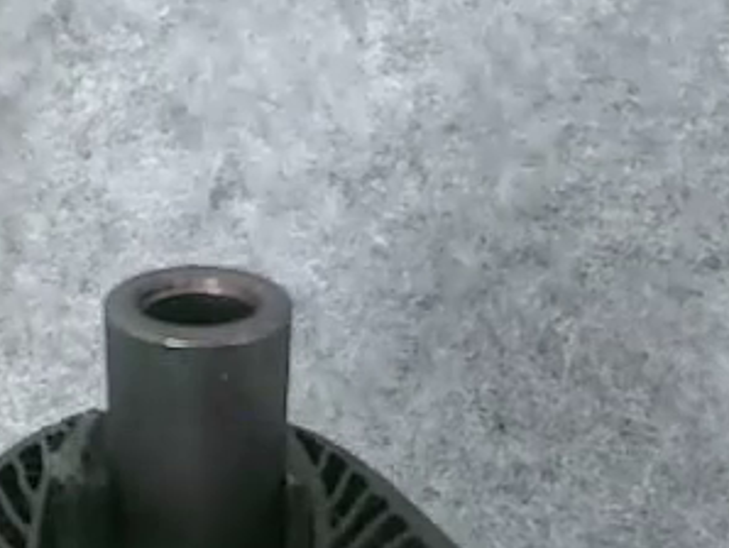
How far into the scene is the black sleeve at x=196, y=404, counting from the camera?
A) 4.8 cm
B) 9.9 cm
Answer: B
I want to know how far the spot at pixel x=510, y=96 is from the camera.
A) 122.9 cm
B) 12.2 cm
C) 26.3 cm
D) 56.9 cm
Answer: C
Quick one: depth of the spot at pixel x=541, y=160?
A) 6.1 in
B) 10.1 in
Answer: B
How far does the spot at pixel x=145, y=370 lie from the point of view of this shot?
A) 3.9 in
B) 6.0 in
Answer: A
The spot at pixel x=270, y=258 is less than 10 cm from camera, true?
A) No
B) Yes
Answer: A
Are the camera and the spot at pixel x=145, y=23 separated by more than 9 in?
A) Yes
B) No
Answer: A
